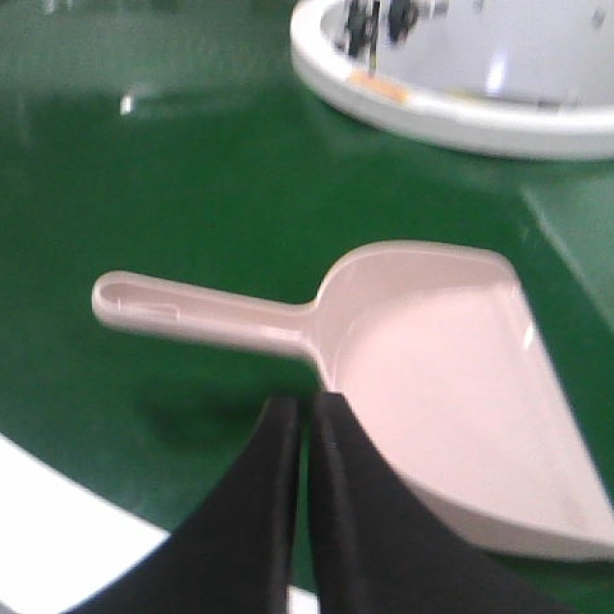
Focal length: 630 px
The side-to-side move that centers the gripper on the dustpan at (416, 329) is 8.5 centimeters to the right.
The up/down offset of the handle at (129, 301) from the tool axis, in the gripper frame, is 6.7 centimeters down.
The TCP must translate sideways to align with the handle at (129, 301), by 9.1 centimeters to the left.
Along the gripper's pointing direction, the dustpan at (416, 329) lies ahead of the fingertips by 30.2 centimeters.
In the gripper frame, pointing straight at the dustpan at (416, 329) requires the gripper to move down.
